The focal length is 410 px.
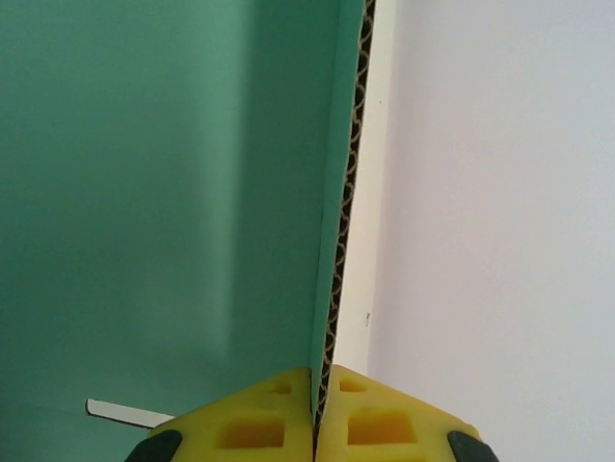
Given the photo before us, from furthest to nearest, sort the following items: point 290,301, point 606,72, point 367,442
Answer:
point 606,72 > point 290,301 > point 367,442

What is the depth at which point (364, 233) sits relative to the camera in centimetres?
48.4

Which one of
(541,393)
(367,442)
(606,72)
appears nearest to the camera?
(367,442)

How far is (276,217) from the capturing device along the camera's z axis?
9.6 cm

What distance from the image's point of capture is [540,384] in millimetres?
509

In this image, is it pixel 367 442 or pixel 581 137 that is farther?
pixel 581 137

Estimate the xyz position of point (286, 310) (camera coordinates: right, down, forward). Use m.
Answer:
(-0.005, 0.019, 0.097)

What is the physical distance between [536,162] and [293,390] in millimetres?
473

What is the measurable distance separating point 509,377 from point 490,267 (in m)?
0.149

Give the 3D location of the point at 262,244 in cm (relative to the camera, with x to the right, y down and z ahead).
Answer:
(-1.1, 0.3, 9.9)

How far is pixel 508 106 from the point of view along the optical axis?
45.7 cm

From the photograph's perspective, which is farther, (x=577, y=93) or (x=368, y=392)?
(x=577, y=93)

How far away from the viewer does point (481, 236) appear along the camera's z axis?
19.80 inches

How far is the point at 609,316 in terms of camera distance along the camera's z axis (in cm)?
45.6

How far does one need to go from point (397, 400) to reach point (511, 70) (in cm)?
47.8

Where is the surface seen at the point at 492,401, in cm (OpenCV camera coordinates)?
(25.0, 22.9, 54.3)

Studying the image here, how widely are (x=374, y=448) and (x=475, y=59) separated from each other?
497mm

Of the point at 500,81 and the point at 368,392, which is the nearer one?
the point at 368,392

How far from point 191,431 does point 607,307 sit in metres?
0.534

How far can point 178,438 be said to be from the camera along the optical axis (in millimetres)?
62

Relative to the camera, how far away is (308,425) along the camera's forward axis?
0.066 meters

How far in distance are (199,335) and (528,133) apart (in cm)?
46.6

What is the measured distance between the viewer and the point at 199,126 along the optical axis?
97 millimetres
